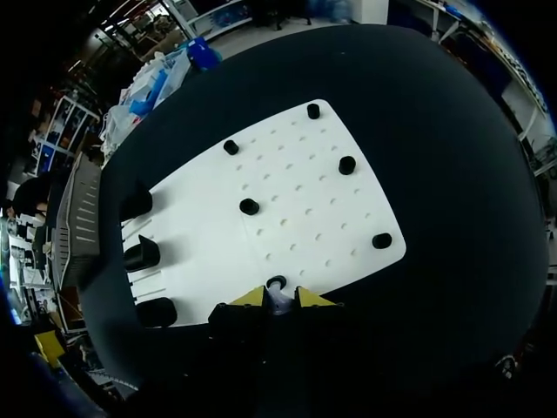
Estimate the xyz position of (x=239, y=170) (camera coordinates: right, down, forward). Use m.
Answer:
(-0.037, -0.042, 0.153)

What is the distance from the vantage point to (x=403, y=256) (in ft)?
0.390

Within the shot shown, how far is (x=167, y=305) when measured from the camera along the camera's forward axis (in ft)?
0.445

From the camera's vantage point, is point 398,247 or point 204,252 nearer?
point 398,247

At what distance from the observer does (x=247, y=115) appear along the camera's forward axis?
0.173m

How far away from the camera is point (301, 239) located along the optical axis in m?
0.133

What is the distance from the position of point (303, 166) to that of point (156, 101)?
582mm

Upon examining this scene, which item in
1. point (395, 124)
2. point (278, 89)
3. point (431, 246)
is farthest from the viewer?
point (278, 89)

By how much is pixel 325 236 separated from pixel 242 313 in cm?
7.9

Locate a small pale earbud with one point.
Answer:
(278,303)

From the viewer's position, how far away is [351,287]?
12.5 centimetres

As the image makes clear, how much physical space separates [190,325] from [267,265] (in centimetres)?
11.2

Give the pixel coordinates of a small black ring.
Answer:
(276,282)

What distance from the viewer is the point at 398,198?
0.416 feet

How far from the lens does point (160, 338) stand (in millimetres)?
156

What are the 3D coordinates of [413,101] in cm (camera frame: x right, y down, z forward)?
(14.8, -13.2, 13.5)

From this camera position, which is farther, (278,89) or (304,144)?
(278,89)

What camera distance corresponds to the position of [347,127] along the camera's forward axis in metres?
0.146

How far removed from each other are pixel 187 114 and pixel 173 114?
3.8cm
